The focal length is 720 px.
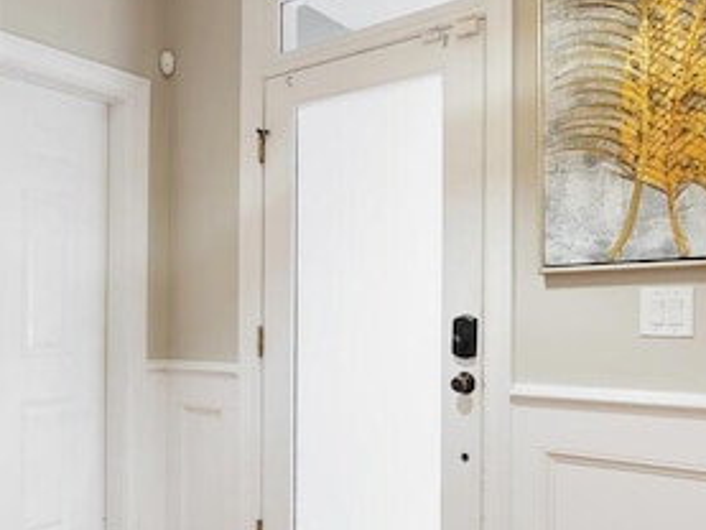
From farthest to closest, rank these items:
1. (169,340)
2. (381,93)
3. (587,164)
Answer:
(169,340), (381,93), (587,164)

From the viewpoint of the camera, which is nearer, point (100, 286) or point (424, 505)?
point (424, 505)

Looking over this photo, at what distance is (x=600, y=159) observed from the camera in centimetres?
209

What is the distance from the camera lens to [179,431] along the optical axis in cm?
303

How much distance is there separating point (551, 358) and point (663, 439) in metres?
0.37

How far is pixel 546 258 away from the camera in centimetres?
215

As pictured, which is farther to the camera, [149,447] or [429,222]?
[149,447]

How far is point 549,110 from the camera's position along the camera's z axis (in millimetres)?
2191

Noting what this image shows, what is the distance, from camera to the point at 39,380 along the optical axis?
2.77 meters

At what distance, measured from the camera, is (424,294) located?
7.99 ft

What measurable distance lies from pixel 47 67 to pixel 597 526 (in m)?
2.48

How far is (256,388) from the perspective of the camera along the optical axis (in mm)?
2803

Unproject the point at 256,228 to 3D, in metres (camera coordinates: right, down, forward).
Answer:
(-0.39, -0.14, 2.85)

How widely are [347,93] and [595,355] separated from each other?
1.26 metres

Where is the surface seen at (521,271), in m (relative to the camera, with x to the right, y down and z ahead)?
(0.50, 0.03, 2.21)

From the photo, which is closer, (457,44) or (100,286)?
(457,44)

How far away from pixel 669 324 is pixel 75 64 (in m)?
2.31

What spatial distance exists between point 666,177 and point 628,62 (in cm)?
34

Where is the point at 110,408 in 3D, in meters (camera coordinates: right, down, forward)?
(-1.04, 0.62, 2.98)

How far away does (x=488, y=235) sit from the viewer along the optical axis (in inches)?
89.7

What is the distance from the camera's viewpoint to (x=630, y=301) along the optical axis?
2026 mm

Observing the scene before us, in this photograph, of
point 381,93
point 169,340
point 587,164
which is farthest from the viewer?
point 169,340

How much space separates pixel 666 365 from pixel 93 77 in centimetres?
233
